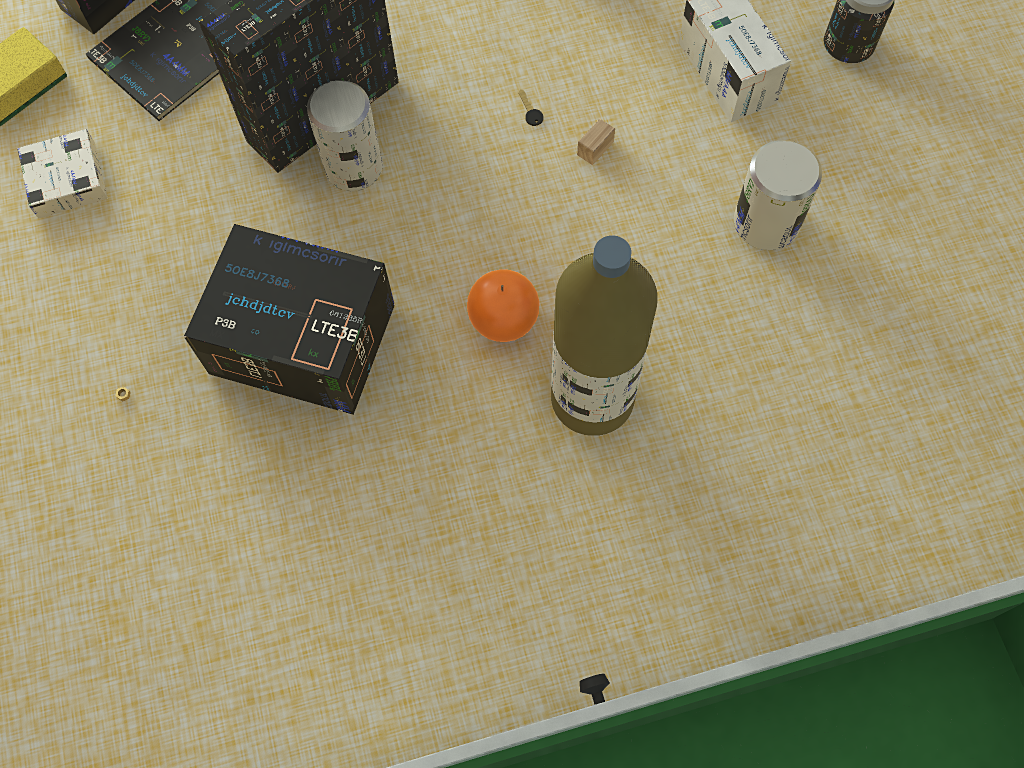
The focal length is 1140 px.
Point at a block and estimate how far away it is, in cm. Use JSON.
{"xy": [596, 141], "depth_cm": 128.1}
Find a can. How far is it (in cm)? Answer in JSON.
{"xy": [345, 135], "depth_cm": 119.1}
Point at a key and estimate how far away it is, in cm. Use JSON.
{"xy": [531, 112], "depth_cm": 132.7}
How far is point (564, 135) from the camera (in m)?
1.319
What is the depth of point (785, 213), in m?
1.180
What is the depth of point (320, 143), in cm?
121.8
